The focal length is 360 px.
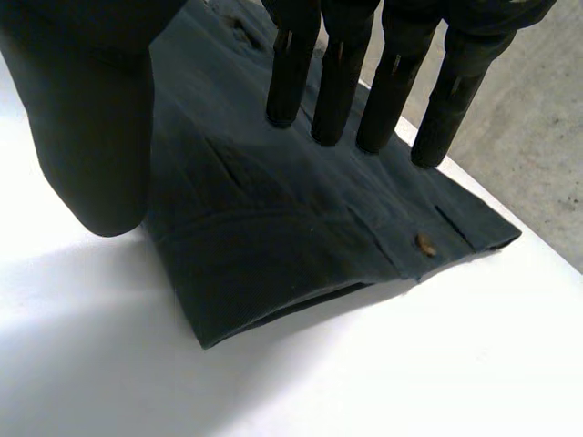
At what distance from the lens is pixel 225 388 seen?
131 millimetres

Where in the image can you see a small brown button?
(425, 243)

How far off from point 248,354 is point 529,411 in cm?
18.1

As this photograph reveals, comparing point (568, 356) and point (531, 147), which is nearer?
point (568, 356)

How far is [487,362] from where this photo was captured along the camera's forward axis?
8.65 inches

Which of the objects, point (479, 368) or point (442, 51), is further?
point (442, 51)

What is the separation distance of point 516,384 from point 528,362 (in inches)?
1.43

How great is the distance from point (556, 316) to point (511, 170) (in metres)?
0.365

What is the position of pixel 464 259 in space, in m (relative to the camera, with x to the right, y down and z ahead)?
(0.156, 0.039, 0.318)

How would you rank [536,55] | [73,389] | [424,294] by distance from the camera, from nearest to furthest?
[73,389] → [424,294] → [536,55]

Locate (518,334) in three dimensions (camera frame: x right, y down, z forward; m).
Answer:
(0.175, 0.090, 0.270)

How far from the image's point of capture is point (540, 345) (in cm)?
27.8

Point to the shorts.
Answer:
(291, 247)

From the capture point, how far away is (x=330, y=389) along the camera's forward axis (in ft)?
0.488

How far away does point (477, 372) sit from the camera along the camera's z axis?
20.8 centimetres

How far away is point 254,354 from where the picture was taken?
144 mm

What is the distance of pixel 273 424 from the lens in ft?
0.423

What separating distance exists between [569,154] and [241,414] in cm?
67.8

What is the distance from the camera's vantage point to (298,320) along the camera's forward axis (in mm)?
165
